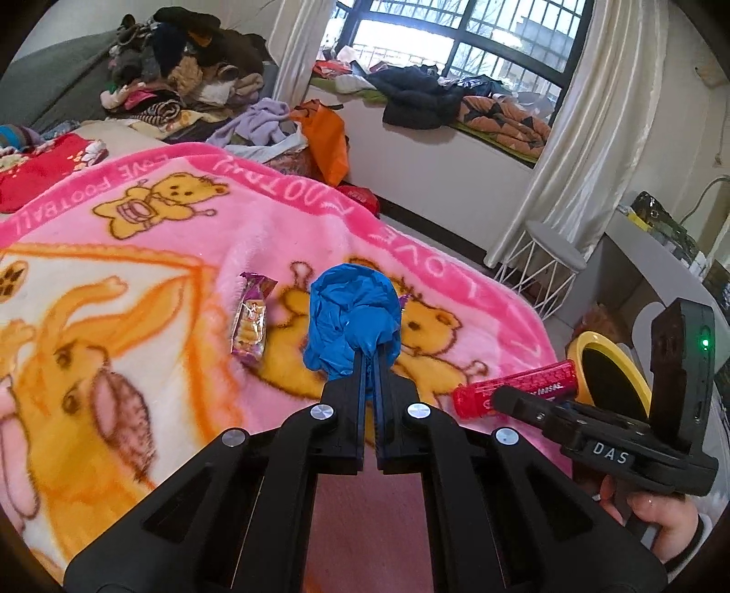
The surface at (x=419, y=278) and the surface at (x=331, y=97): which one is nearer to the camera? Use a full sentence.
The nearer to the camera, of the surface at (x=419, y=278) and the surface at (x=331, y=97), is the surface at (x=419, y=278).
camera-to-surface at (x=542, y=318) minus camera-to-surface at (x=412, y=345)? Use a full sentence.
Relative to the surface at (x=412, y=345), the surface at (x=542, y=318) is further back by 93.8cm.
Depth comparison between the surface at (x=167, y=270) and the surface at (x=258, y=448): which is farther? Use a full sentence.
Of the surface at (x=167, y=270) and the surface at (x=258, y=448), the more remote from the camera is the surface at (x=167, y=270).
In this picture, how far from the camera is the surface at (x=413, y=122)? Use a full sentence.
The camera is separated from the surface at (x=413, y=122) by 125.8cm.
